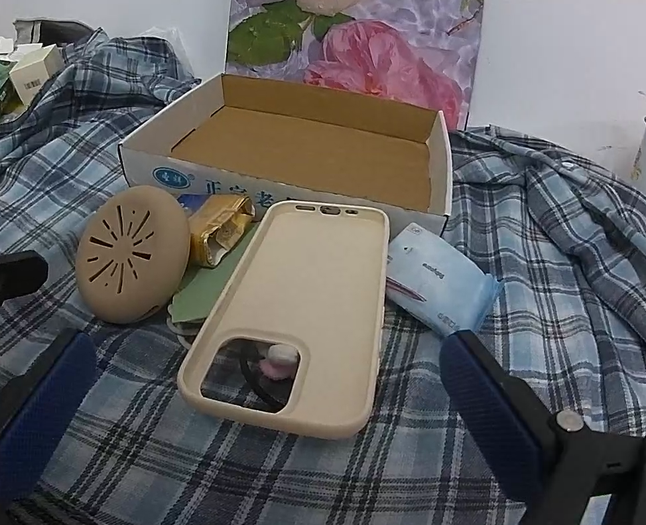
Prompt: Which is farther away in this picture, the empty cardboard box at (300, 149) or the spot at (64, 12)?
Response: spot at (64, 12)

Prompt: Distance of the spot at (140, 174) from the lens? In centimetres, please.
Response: 27

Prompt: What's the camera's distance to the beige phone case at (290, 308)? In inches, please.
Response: 7

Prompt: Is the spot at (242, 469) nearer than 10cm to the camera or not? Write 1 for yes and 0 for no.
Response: 0

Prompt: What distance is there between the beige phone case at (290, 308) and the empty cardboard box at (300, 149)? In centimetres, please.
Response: 21

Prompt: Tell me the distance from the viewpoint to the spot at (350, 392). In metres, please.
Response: 0.14

